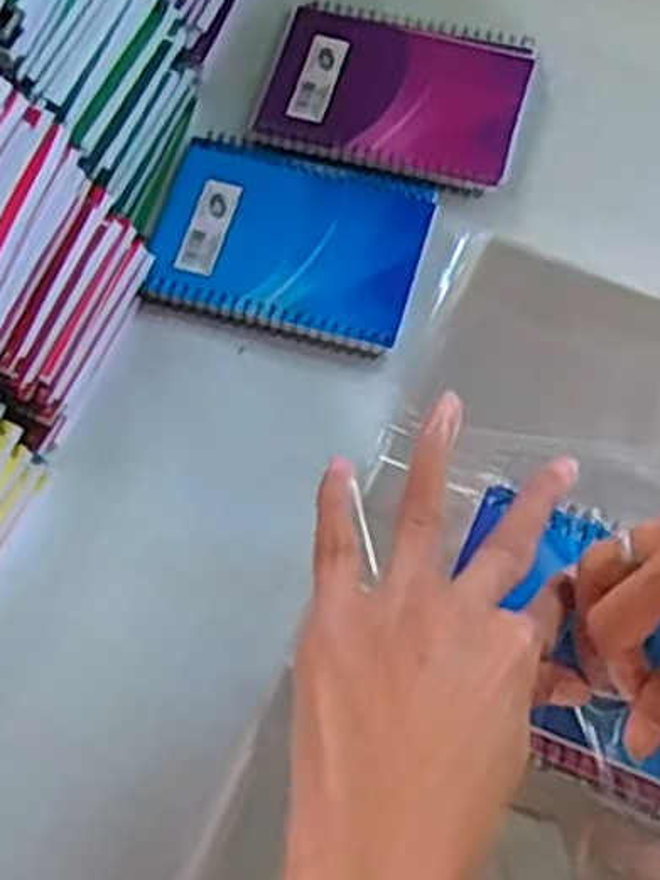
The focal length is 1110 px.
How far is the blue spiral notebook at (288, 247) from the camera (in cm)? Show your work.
Edges: (157, 216), (415, 277)
True span ≈ 13.0 cm
Span in pixels = √((415 - 157)² + (277 - 216)²) = 265 px
Depth = focal length · true span / span in pixels = 1110 · 13.0 / 265 = 54.5 cm
